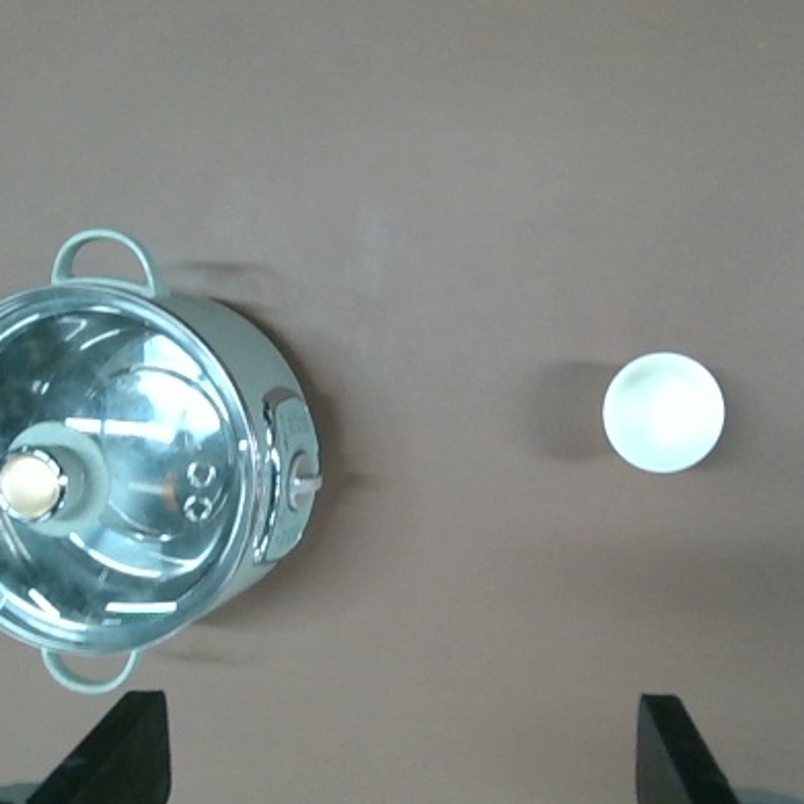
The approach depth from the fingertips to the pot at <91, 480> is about 31.6 cm.
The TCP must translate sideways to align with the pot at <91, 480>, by 20.8 cm left.
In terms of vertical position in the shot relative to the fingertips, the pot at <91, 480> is further up.
